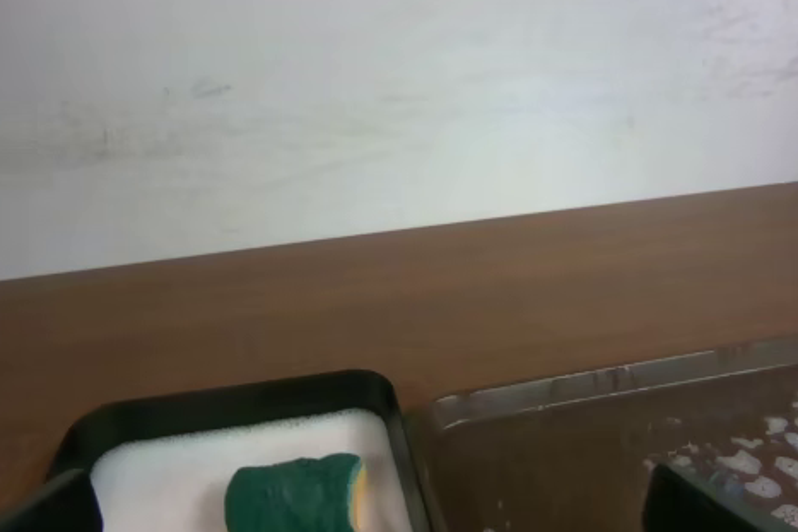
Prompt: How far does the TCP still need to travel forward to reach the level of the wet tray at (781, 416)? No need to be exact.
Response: Something like 20 centimetres.

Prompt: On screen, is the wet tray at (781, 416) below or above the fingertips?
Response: The wet tray at (781, 416) appears above the fingertips in the 2D image.

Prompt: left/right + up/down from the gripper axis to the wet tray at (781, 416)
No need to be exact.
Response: Move 25 centimetres right and 14 centimetres down.

